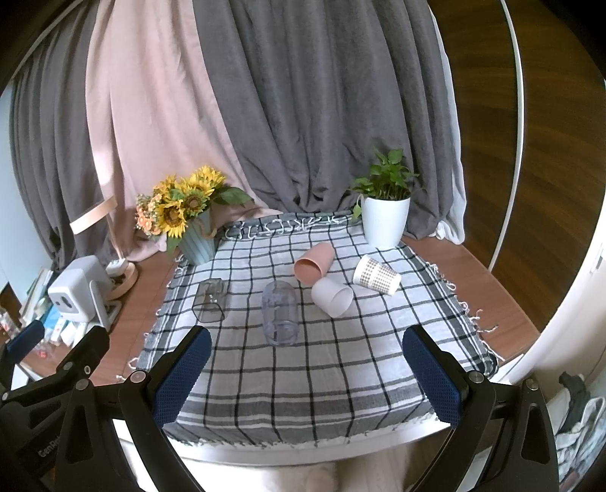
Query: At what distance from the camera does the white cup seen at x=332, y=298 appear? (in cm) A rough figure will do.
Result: 45 centimeters
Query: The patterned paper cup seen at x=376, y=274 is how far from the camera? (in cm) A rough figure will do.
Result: 48 centimeters
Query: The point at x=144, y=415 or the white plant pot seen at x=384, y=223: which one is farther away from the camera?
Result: The white plant pot seen at x=384, y=223
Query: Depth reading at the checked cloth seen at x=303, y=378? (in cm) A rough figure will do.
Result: 35 centimeters
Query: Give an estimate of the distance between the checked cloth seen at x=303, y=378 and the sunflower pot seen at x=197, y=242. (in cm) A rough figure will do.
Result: 47 centimeters
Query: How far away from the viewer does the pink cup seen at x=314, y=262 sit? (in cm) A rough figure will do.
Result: 56 centimeters
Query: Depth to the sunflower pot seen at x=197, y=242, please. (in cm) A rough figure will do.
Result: 62 centimeters
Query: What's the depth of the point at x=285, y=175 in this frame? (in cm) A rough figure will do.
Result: 68 centimeters
